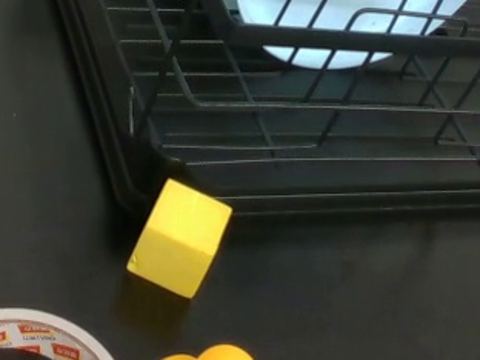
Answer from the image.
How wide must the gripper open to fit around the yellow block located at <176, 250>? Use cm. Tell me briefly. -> The yellow block located at <176, 250> has a width of 3.6 cm.
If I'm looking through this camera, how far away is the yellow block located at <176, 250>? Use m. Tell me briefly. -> The range from the camera to the yellow block located at <176, 250> is 0.447 m.
